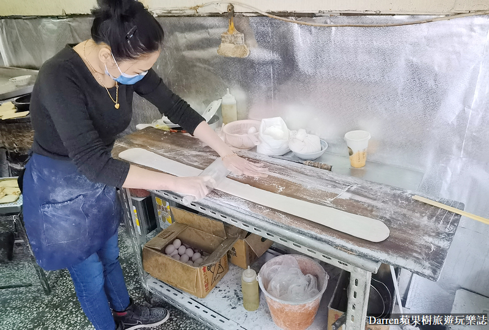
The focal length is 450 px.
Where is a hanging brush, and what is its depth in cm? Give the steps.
Location: (232, 40)
Edges: (229, 4), (234, 57)
Size in pixels = sqrt((234 - 229)^2 + (57 - 4)^2) = 53 px
Real size ≈ 26.2 cm
Distance = focal length * real size / size in pixels = 450 * 26.2 / 53 = 222.5 cm
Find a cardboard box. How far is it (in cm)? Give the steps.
Location: (195, 239)
Edges: (143, 267), (236, 238)
Size in pixels = sqrt((236 - 143)^2 + (267 - 238)^2) = 97 px
Real size ≈ 48.4 cm
Distance = focal length * real size / size in pixels = 450 * 48.4 / 97 = 224.5 cm
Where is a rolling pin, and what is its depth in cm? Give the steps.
Location: (307, 162)
Edges: (270, 156), (332, 167)
Size in pixels = sqrt((332 - 270)^2 + (167 - 156)^2) = 63 px
Real size ≈ 27.6 cm
Distance = focal length * real size / size in pixels = 450 * 27.6 / 63 = 197.1 cm
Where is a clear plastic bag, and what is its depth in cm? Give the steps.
Location: (290, 282)
Edges: (266, 272), (318, 293)
Size in pixels = sqrt((318 - 266)^2 + (293 - 272)^2) = 56 px
Real size ≈ 24.2 cm
Distance = focal length * real size / size in pixels = 450 * 24.2 / 56 = 194.5 cm
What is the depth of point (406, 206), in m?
1.653
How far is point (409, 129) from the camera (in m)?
1.988
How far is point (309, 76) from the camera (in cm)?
215.9
